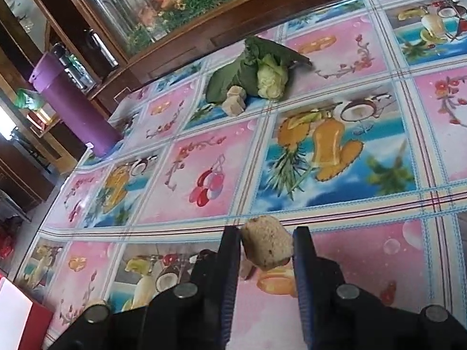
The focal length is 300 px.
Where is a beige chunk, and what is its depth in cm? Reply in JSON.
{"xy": [268, 245], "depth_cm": 12.2}
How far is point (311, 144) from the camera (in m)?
0.248
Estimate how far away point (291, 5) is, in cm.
103.2
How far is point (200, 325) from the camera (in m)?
0.070
